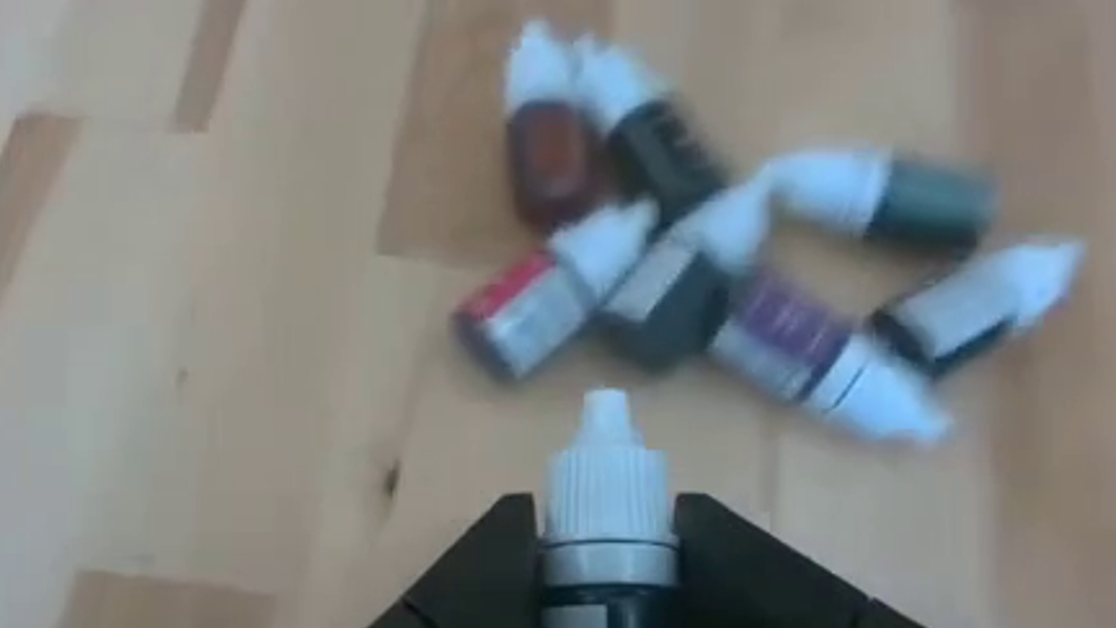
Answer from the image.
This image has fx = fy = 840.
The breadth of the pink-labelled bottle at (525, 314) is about 1.6cm.
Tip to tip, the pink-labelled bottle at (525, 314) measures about 4.8cm.
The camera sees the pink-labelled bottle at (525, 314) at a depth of 16.1cm.
